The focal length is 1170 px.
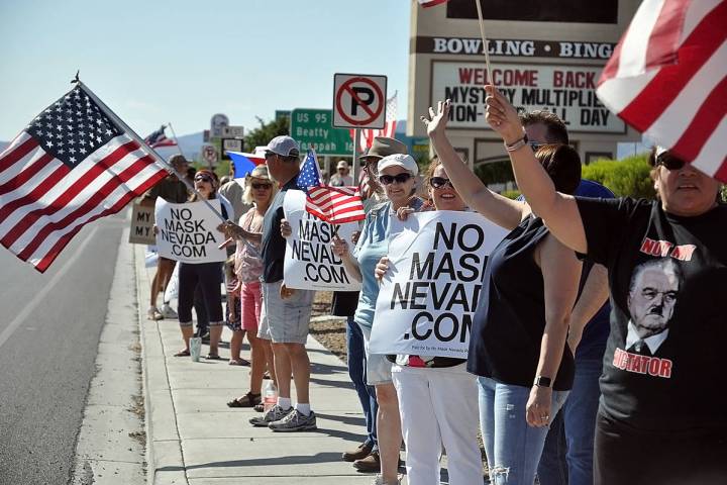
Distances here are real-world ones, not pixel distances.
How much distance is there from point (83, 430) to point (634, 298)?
6.38 meters

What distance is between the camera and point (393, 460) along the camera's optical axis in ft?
22.4

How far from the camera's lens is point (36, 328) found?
15680 millimetres

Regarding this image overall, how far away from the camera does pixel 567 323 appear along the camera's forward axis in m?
4.59

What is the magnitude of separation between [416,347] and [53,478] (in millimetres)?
2979

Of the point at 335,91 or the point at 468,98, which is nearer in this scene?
the point at 335,91

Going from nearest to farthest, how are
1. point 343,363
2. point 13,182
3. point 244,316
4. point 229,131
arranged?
point 13,182
point 244,316
point 343,363
point 229,131

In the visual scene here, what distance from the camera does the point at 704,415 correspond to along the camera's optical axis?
12.0ft

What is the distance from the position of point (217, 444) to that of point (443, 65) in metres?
14.2

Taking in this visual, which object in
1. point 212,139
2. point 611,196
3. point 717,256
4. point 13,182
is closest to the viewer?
point 717,256

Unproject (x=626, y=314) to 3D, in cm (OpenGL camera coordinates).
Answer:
(87, -24, -385)

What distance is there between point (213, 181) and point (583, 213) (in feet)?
29.4

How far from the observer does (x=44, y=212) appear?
833cm

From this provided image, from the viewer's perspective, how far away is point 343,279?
8461 mm

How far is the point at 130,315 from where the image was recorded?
58.3 feet

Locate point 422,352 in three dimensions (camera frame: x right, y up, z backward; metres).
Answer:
(0.30, -0.56, -5.93)

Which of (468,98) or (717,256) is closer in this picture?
(717,256)

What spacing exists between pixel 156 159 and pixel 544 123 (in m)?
4.20

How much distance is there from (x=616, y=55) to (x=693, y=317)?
889 millimetres

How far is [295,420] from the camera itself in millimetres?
8836

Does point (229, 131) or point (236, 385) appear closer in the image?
point (236, 385)

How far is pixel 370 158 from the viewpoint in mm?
8406

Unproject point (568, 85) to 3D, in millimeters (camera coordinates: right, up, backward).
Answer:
(3835, 2930, -21766)
